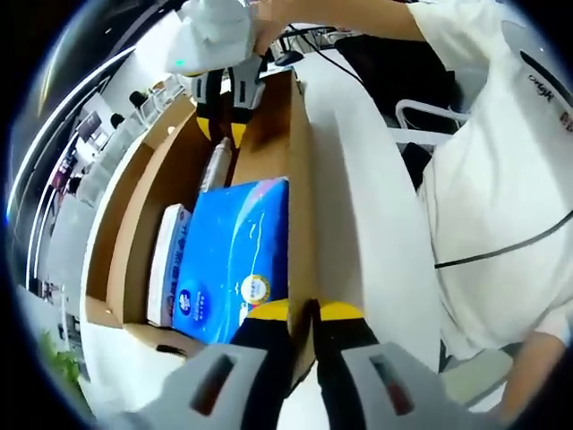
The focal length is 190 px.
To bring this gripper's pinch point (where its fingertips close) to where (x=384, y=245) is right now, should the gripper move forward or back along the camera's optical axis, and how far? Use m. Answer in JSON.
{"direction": "forward", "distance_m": 0.038}

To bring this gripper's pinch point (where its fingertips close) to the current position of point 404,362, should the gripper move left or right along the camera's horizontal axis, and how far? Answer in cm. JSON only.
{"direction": "right", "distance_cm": 4.1}

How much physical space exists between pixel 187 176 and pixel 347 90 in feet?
1.038

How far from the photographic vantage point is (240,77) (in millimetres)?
154

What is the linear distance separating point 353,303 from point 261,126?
25.6 centimetres

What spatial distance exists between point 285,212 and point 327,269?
0.067m

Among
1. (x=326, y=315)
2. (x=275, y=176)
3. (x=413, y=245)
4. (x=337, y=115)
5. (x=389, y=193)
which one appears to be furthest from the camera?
(x=337, y=115)

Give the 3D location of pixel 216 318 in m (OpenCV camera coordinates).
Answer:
(-0.056, 0.068, 0.108)

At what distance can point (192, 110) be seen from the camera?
0.223 m

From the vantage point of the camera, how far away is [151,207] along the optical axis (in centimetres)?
15.1

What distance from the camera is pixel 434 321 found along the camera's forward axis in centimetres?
11.7

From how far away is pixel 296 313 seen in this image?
0.286 ft

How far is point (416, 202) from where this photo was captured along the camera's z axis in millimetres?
171

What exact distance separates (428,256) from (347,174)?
4.93 inches

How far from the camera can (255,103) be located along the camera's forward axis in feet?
0.601

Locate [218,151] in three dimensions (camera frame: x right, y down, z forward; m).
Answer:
(-0.114, -0.095, 0.239)

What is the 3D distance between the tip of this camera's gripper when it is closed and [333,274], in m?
0.052

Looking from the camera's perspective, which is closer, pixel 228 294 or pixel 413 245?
pixel 228 294

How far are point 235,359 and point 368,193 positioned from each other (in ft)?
0.609

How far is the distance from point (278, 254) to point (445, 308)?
0.626 ft

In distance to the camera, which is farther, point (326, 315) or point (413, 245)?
point (413, 245)

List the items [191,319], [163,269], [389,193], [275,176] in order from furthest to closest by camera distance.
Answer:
[275,176] > [389,193] > [163,269] > [191,319]

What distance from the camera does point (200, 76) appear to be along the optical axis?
0.154 metres

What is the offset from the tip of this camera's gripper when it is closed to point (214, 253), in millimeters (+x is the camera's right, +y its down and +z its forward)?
(-61, -24, 7)

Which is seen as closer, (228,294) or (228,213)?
(228,294)

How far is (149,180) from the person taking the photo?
165 mm

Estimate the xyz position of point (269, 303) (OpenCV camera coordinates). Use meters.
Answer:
(-0.017, 0.048, 0.098)
